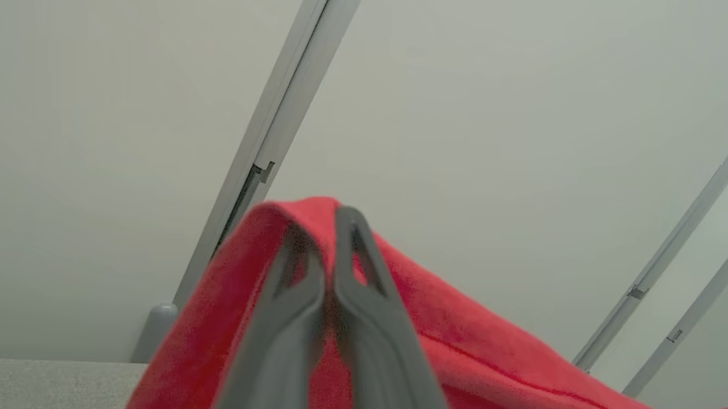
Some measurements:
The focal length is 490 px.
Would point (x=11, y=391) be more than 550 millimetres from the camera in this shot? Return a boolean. False
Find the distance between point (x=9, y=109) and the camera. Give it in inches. 20.2 inches or so.
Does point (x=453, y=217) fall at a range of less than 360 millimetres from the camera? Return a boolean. False
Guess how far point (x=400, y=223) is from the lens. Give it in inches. 33.3 inches, roughly.
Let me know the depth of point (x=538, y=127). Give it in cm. The camera is 87.6 centimetres from point (x=538, y=127).
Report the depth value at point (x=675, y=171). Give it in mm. 1123 millimetres from the camera.
